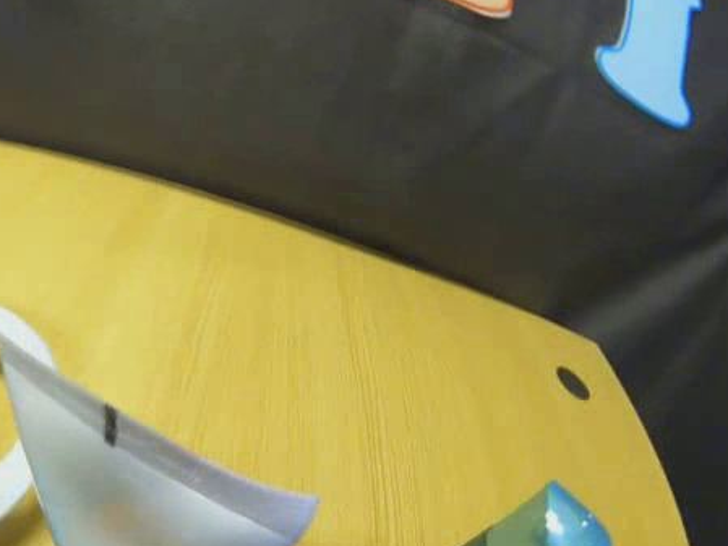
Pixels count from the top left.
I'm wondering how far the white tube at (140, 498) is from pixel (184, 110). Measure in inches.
I get 19.5 in.
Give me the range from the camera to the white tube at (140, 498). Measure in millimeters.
67 mm from the camera.
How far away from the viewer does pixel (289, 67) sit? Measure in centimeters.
Depth: 47.1 cm.
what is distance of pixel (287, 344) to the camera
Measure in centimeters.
Approximately 38.0 cm.
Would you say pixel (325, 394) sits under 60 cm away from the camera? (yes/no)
Yes
